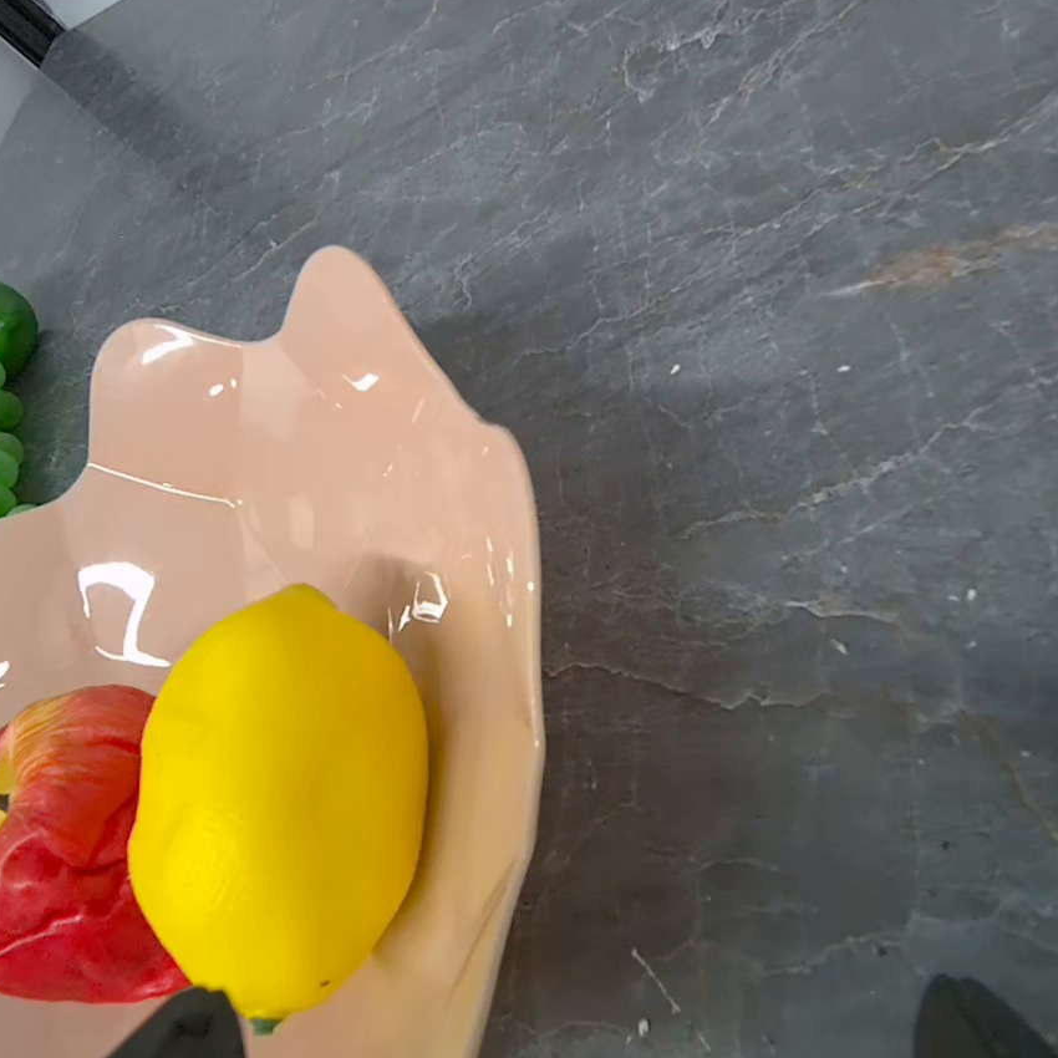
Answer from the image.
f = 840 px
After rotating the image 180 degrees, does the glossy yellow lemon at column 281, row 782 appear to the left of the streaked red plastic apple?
yes
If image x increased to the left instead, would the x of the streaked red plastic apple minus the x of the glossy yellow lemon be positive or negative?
positive
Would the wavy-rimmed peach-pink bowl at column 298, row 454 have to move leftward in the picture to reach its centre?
no
